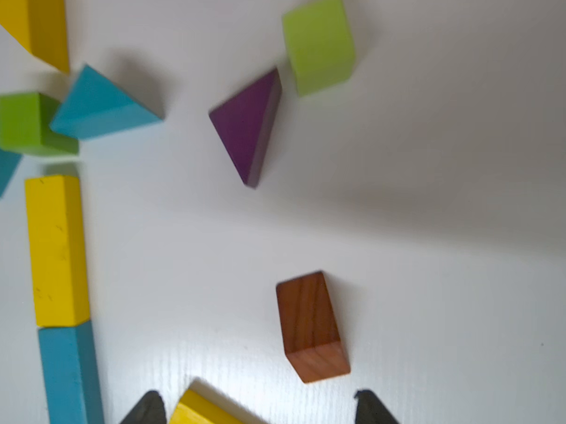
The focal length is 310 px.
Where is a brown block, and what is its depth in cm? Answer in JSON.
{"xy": [314, 351], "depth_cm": 16.6}
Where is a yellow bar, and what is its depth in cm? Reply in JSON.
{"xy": [53, 194], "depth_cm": 20.0}
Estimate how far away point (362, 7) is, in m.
0.18
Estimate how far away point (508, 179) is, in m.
0.17
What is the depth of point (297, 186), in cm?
18.7
